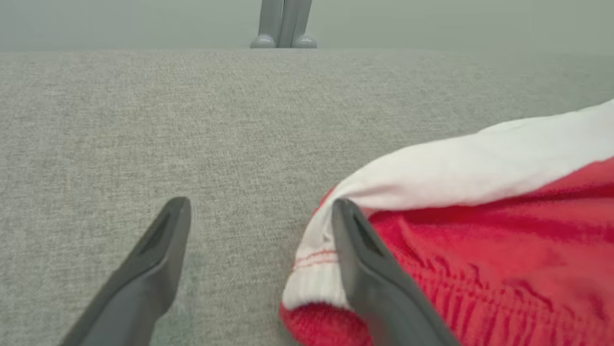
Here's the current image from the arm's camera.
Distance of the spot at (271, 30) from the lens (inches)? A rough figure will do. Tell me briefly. The depth is 21 inches.
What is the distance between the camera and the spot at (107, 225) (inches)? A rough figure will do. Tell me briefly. It's 5 inches away.
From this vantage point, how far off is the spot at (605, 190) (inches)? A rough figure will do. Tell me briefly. Roughly 6 inches from the viewpoint.
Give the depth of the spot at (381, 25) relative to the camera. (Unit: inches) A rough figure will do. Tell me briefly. The camera is 23 inches from the spot at (381, 25).
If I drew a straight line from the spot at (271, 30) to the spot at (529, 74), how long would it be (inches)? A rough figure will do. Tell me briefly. About 14 inches apart.
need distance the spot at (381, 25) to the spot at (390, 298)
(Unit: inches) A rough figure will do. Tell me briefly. Straight line: 23 inches.
